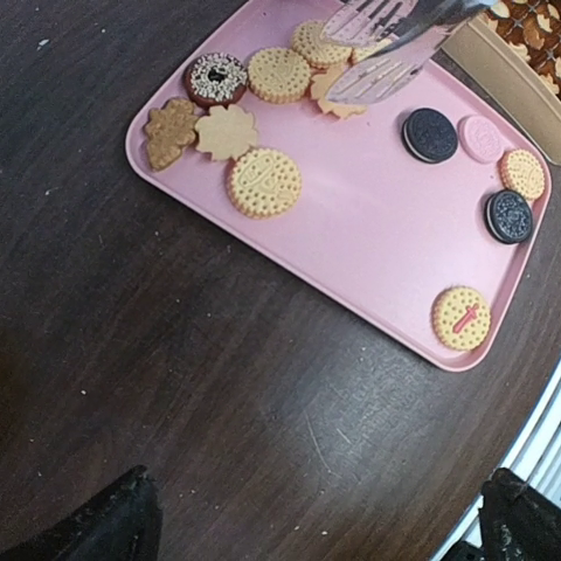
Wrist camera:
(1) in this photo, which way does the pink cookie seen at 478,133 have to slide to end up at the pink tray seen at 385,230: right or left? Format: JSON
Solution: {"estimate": "left"}
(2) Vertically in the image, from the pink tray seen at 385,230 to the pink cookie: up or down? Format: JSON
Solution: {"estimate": "up"}
